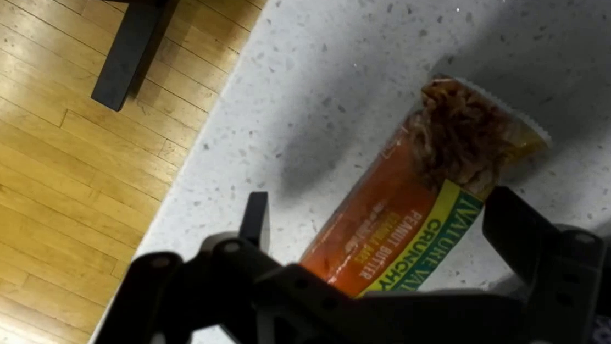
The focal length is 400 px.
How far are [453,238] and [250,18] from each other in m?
0.91

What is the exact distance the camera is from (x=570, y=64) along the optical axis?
0.497ft

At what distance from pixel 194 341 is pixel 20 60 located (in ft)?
3.48

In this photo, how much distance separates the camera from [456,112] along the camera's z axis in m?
0.14

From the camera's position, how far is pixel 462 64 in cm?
15.4

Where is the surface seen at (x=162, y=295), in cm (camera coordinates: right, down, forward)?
(-3.4, 2.9, 9.6)

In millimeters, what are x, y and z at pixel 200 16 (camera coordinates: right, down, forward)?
(-247, -367, 942)

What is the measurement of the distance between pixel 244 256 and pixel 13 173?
1219mm

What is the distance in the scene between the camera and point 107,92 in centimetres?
93.2

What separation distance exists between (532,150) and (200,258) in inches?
4.49

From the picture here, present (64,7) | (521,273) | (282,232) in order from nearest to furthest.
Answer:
(521,273)
(282,232)
(64,7)

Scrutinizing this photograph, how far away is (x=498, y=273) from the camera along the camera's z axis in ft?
0.59

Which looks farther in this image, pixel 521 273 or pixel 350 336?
pixel 521 273

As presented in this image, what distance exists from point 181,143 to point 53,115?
0.33 meters

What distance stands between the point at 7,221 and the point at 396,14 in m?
1.30

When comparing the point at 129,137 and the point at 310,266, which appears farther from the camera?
the point at 129,137

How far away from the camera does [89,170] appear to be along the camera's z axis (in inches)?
41.89

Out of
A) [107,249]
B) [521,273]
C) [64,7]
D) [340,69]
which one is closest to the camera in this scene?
[521,273]

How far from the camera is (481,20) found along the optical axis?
148mm

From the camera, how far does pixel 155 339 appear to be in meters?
0.08

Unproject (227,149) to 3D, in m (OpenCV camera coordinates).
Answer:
(-0.033, -0.009, 0.170)

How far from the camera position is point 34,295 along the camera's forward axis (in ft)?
3.90

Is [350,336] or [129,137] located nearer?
[350,336]
